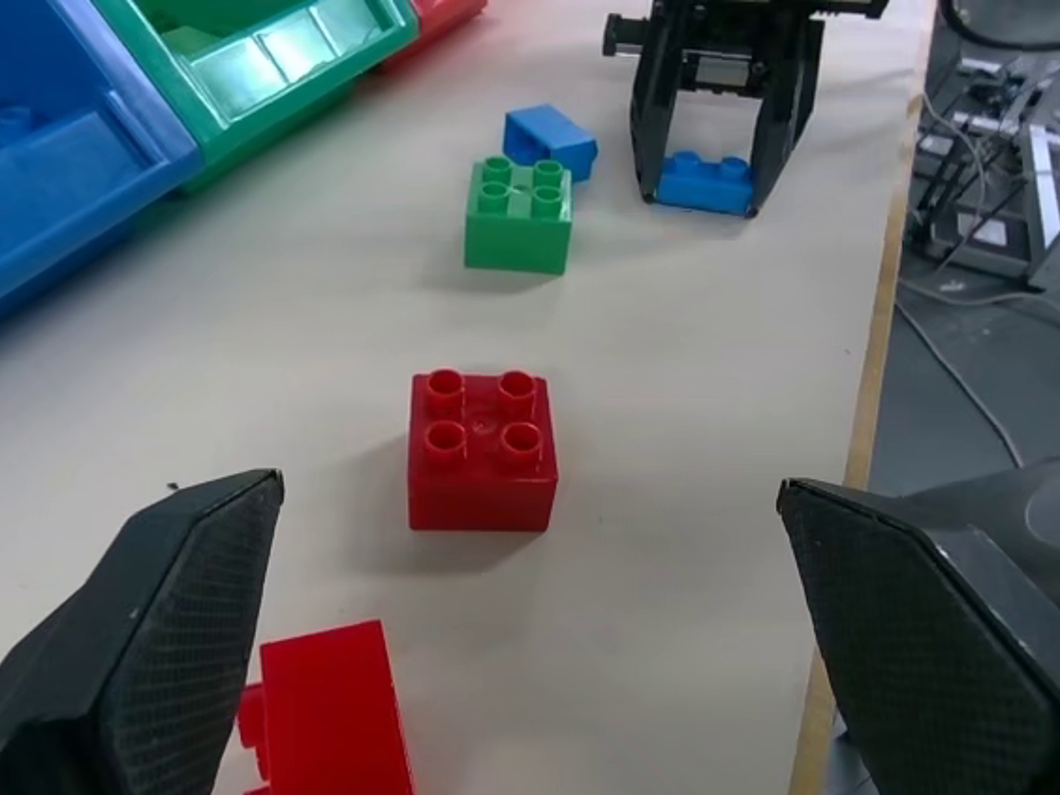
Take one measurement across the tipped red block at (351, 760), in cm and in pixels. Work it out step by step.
Actual size ≈ 2.0 cm
Edge pixels: (264, 778), (406, 750)
Size in pixels = √((406 - 264)² + (778 - 750)²) = 145 px
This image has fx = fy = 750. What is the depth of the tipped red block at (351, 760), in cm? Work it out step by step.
Distance = focal length × actual size / size in pixels = 750 × 2.0 / 145 = 10.3 cm
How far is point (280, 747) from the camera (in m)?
0.106
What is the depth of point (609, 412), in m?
0.184
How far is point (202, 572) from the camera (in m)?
0.074
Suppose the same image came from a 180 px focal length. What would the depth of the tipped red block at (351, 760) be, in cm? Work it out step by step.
Distance = focal length × actual size / size in pixels = 180 × 2.0 / 145 = 2.5 cm
